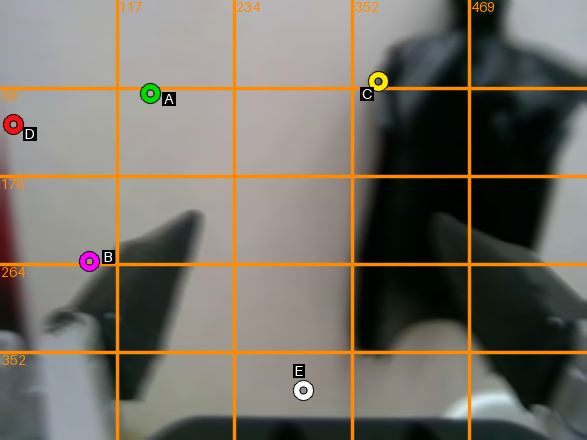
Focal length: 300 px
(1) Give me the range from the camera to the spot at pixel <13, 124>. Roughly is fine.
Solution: about 36 cm
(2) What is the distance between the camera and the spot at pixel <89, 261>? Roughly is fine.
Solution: about 41 cm
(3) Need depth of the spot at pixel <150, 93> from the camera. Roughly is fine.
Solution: about 38 cm
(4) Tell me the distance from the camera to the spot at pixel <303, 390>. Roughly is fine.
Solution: about 52 cm
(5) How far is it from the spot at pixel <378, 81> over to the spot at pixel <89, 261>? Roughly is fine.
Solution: about 43 cm
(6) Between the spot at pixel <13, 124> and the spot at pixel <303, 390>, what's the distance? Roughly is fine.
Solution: about 50 cm
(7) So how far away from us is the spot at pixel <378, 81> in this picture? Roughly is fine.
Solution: about 37 cm
